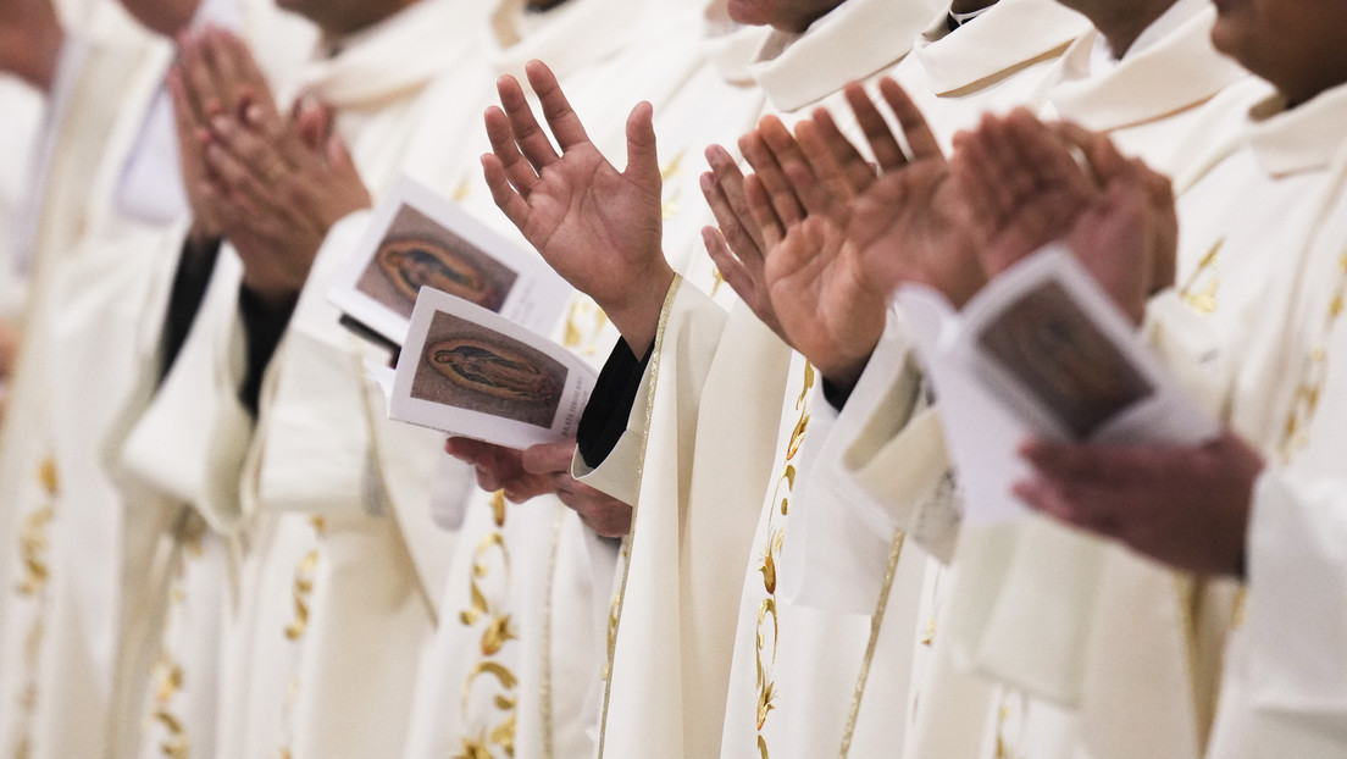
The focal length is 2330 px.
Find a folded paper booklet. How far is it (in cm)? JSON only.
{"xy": [1041, 375], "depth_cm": 145.9}
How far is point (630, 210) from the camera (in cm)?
208.4
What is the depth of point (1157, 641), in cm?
161.6
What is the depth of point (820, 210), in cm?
182.9
